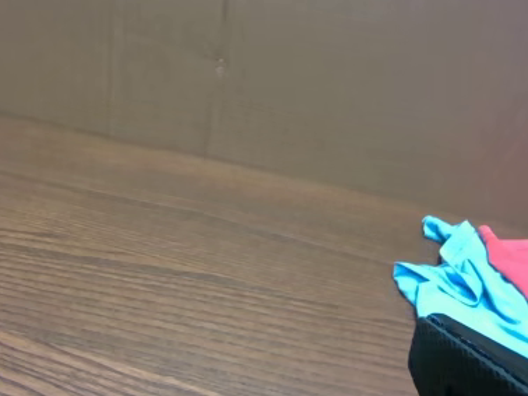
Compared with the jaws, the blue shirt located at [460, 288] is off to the right.
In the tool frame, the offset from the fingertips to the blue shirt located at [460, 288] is 24.4 cm to the right, 20.7 cm down and 27.0 cm forward.
